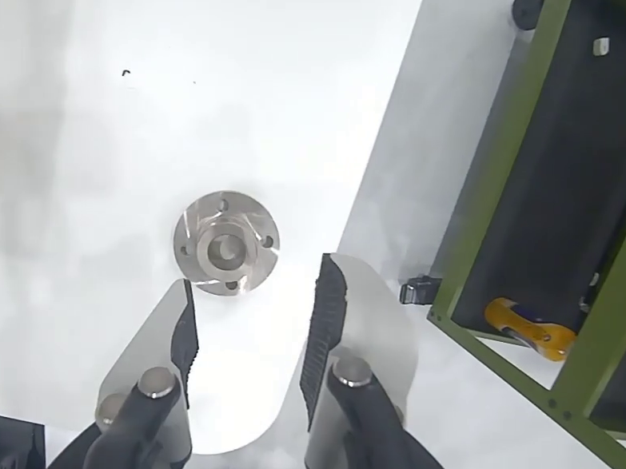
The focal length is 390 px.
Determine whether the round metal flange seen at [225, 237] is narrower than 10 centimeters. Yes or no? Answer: Yes
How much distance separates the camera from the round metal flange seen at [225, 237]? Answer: It's about 196 millimeters away.
